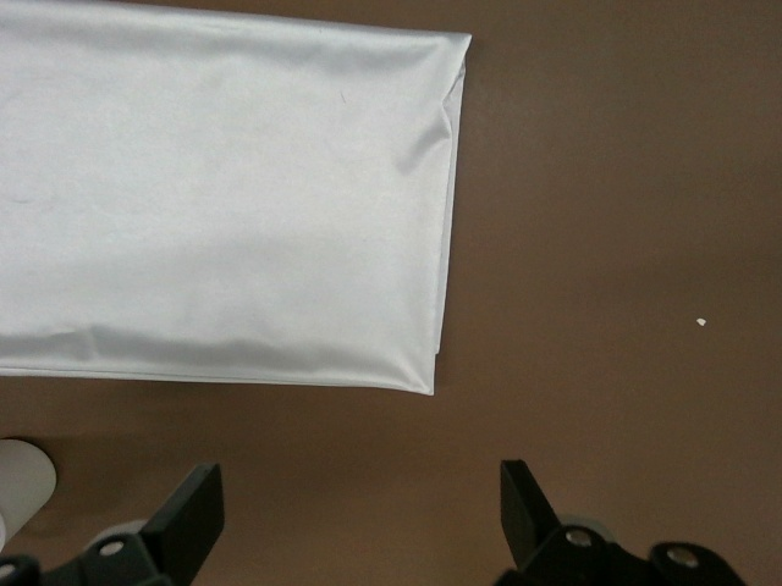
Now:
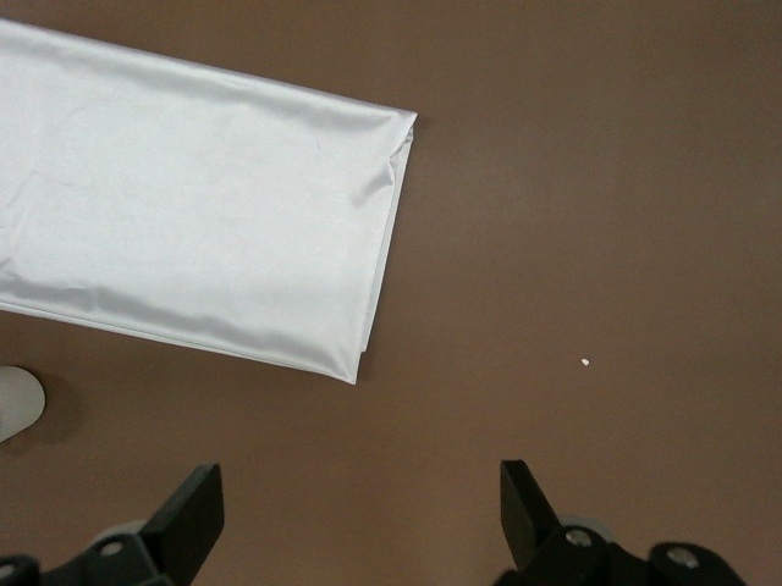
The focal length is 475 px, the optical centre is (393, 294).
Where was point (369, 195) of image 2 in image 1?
[420, 156]
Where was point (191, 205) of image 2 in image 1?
[189, 204]
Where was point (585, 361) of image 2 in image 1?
[702, 321]
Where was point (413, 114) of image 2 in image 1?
[466, 36]
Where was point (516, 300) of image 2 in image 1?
[615, 261]
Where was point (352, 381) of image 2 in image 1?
[429, 391]
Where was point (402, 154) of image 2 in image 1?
[455, 94]
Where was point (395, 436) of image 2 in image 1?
[486, 444]
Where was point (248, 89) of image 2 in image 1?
[238, 35]
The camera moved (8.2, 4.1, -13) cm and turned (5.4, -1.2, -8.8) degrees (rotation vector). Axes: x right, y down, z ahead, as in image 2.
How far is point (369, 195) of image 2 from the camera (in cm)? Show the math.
Same point in image 1: (420, 156)
Lens distortion: small
With the camera's turn undone = (420, 156) rotated by (-5.4, 1.2, 8.8) degrees = (446, 209)
Disparity in x = 446 - 369 = 77 px
Pixels from centre = 446 - 393 = 53 px
Depth = (focal length * move right - pixels from centre * move ahead) / disparity = (475 * 8.2 - 53 * (-13)) / 77 = (3895 - (-689)) / 77 = 4584 / 77 = 59.5 cm
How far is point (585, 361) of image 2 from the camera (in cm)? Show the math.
Same point in image 1: (702, 321)
Lens distortion: small
With the camera's turn undone = (702, 321) rotated by (-5.4, 1.2, 8.8) degrees = (710, 416)
Disparity in x = 710 - 585 = 125 px
Pixels from centre = 710 - 393 = 317 px
Depth = (focal length * move right - pixels from centre * move ahead) / disparity = (475 * 8.2 - 317 * (-13)) / 125 = (3895 - (-4121)) / 125 = 8016 / 125 = 64.1 cm
